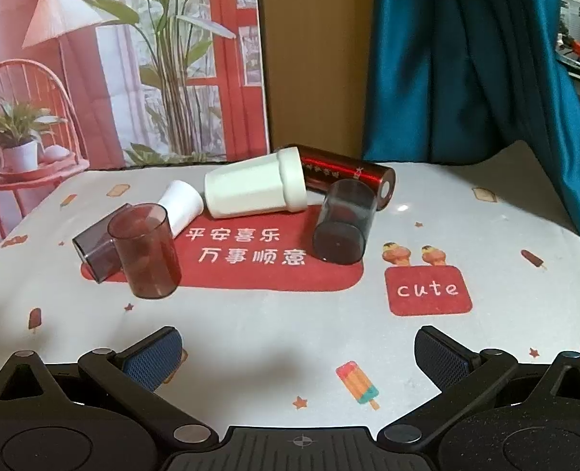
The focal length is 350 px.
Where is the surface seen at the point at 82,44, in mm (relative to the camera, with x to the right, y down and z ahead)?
(-498, -458, 660)

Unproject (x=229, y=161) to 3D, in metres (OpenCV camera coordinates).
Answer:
(-0.153, -0.186, 0.884)

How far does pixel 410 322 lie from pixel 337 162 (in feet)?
0.862

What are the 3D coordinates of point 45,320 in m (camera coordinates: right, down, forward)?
(-0.300, 0.102, 0.354)

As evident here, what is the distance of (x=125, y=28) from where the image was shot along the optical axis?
25.97 inches

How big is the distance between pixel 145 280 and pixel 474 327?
352mm

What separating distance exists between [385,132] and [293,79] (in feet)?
0.801

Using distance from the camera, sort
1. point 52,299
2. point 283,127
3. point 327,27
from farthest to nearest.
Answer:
point 283,127, point 327,27, point 52,299

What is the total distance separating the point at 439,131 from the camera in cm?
57.8

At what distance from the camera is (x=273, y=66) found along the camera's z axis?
0.736 meters

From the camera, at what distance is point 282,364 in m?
0.310

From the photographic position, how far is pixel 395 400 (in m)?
0.270

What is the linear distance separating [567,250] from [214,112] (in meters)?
0.774

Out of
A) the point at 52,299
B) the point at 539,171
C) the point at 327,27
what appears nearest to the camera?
the point at 52,299

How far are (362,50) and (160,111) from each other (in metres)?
0.500

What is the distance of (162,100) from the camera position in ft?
2.557

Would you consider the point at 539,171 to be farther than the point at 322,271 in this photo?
Yes

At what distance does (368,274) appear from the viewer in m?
0.399

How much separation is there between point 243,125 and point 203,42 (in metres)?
0.227

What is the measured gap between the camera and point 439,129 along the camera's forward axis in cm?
57.6

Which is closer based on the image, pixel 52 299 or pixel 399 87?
pixel 52 299

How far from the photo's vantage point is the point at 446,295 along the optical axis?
0.360 meters

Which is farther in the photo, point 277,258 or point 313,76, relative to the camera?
point 313,76
